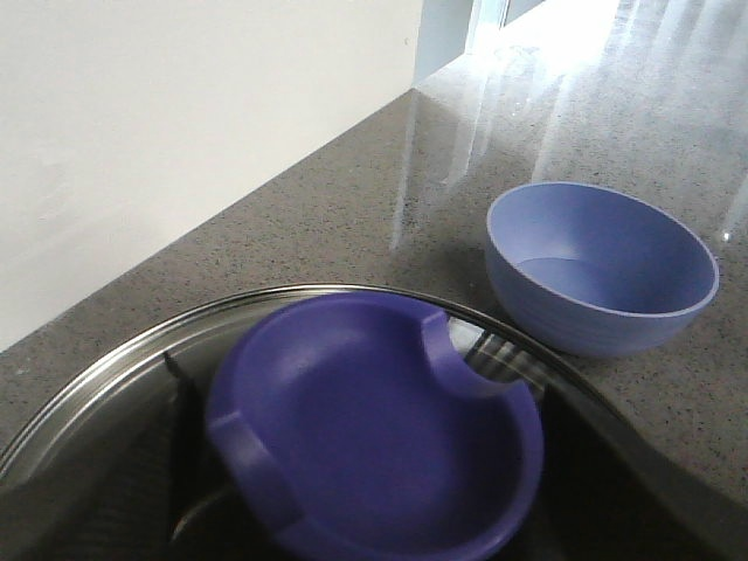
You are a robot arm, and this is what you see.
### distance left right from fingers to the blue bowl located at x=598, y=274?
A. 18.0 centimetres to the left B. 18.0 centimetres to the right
B

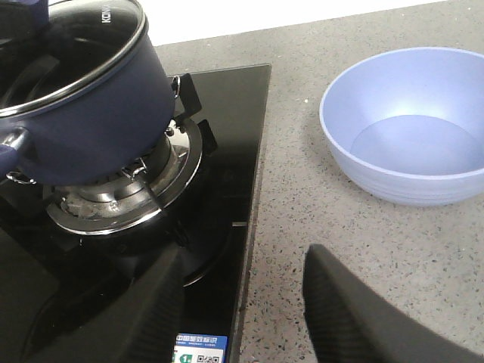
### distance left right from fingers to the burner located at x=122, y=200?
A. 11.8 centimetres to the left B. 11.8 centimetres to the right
A

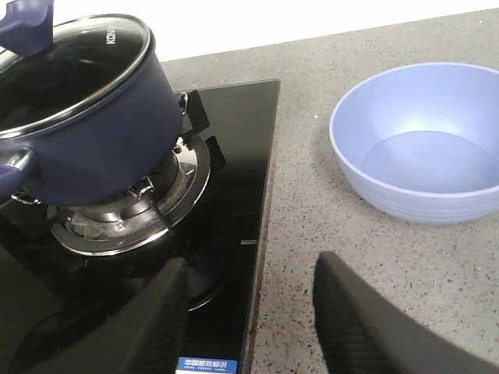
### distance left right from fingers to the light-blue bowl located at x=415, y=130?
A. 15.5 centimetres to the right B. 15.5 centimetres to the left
A

